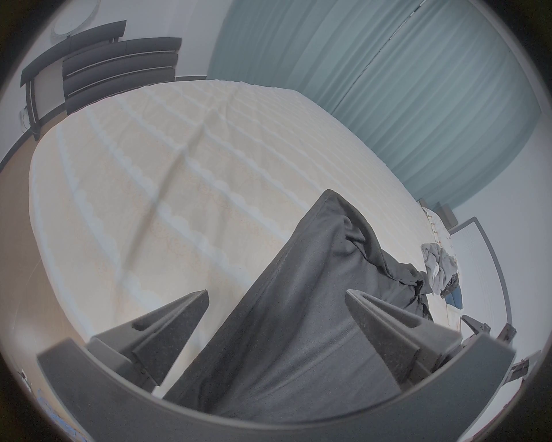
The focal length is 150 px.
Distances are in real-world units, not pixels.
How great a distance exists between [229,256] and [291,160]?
0.239 m

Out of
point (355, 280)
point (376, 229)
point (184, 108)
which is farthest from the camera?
point (376, 229)

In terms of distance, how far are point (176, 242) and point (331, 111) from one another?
1558mm

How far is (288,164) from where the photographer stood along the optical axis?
0.288m

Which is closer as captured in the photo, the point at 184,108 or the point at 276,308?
the point at 276,308

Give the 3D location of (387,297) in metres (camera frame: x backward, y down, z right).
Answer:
(-0.224, 0.147, 0.214)

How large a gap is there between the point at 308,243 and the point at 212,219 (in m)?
0.120

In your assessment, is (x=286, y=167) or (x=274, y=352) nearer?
(x=274, y=352)

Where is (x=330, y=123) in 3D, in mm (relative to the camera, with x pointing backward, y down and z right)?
(-745, -574, 323)

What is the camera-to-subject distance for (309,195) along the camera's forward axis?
0.268m

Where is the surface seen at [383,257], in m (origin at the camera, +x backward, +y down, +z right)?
(-0.251, 0.073, 0.215)

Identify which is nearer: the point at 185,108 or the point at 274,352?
the point at 274,352

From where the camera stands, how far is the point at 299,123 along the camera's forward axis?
470mm

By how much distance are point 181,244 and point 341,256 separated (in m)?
0.216

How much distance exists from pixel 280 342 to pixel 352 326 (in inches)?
4.55

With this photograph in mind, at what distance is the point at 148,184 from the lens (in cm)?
14.4

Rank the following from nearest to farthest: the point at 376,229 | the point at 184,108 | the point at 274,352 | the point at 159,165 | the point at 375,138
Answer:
the point at 274,352
the point at 159,165
the point at 184,108
the point at 376,229
the point at 375,138

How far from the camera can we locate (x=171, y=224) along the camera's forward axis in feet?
0.457

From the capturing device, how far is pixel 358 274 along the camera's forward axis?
0.708 ft

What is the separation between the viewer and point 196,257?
137 millimetres

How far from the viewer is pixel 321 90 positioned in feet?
3.391

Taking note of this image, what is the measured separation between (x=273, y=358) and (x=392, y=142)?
5.401 ft

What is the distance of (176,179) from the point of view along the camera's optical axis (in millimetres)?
165
